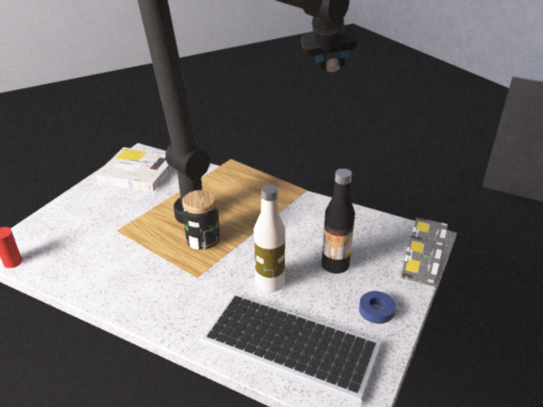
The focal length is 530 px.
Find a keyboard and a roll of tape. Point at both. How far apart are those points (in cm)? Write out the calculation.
Keyboard: at (294, 346), depth ≈ 92.7 cm
Roll of tape: at (374, 313), depth ≈ 98.7 cm
Offset in the image plane ≈ 15.9 cm
Depth offset = 98.7 − 92.7 = 6.0 cm
Total distance = √(offset in the image plane² + depth offset²) = √(15.9² + 6.0²) = 17.0 cm
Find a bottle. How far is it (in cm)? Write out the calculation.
Location: (270, 243)
Edge pixels: (254, 238), (284, 238)
Size in pixels = 284 − 254 = 30 px
Physical size ≈ 5.6 cm
Depth = focal length × physical size ÷ size in pixels = 530 × 5.6 ÷ 30 = 98.9 cm
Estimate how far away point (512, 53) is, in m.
3.386
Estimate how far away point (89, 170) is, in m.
2.647
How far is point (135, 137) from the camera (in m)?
2.929
